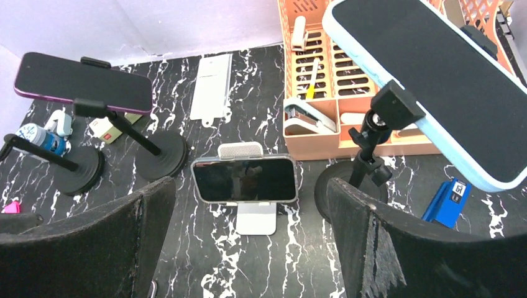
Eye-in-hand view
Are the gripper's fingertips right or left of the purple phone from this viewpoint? right
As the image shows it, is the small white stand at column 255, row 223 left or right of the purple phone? right
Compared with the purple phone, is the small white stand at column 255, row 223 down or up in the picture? down
